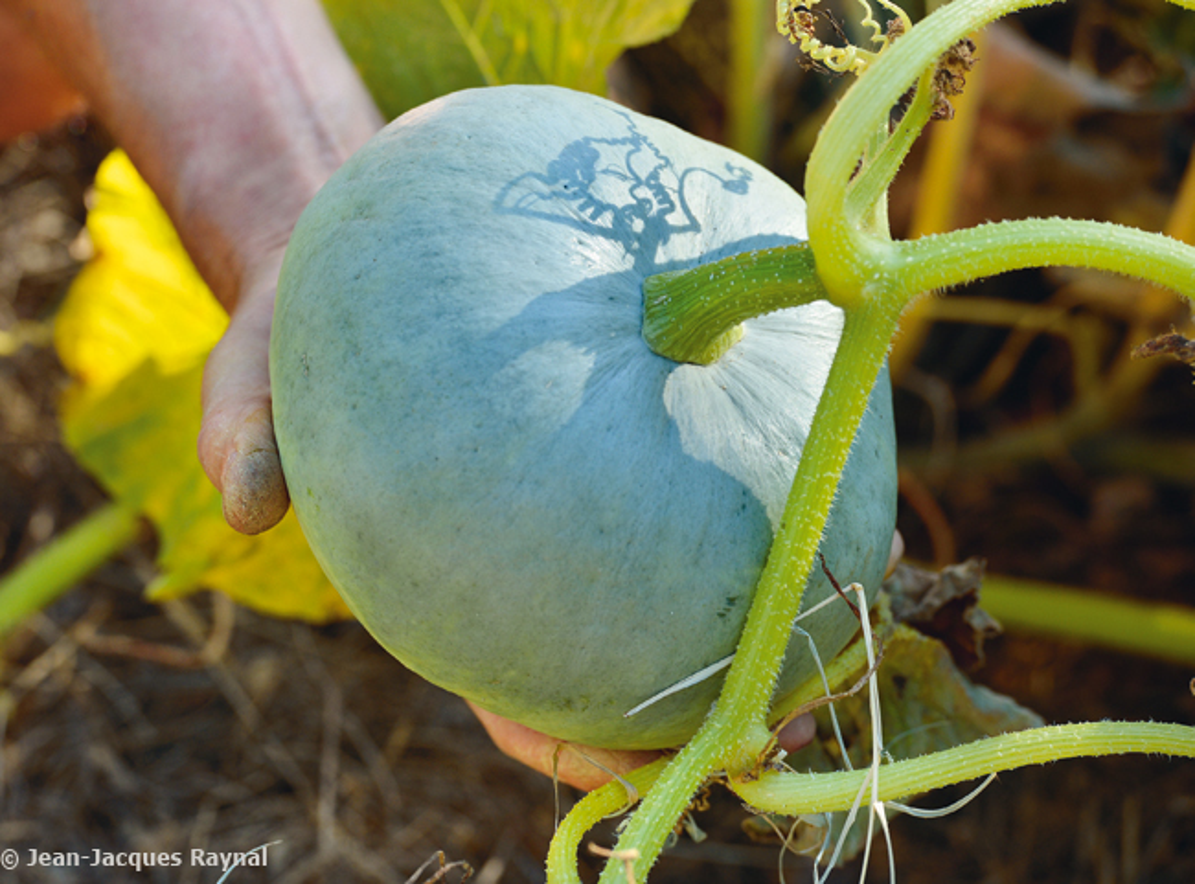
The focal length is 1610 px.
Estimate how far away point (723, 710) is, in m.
0.446
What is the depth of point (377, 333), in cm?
43.6
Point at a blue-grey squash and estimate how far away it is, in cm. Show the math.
Position in the image: (552, 412)
Edge pixels: (414, 114), (695, 726)
Span in the image = sqrt((695 - 414)^2 + (726 - 114)^2) = 673 px
Real span: about 18.5 cm
Distance from the camera = focal length * real span / span in the image = 1610 * 18.5 / 673 = 44.3 cm
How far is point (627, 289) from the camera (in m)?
0.452
